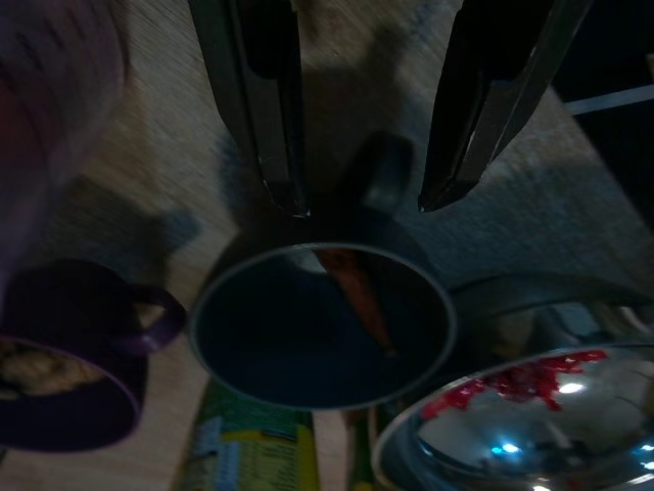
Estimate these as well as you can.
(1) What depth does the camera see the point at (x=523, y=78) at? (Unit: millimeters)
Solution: The point at (x=523, y=78) sits about 67 millimeters away.
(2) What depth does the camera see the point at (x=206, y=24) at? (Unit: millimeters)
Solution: The point at (x=206, y=24) sits about 61 millimeters away.
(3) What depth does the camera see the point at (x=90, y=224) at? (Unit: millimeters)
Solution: The point at (x=90, y=224) sits about 173 millimeters away.
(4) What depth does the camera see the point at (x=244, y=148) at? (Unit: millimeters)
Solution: The point at (x=244, y=148) sits about 80 millimeters away.
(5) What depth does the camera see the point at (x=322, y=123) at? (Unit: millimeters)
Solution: The point at (x=322, y=123) sits about 149 millimeters away.
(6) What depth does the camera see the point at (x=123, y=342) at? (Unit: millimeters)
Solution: The point at (x=123, y=342) sits about 147 millimeters away.
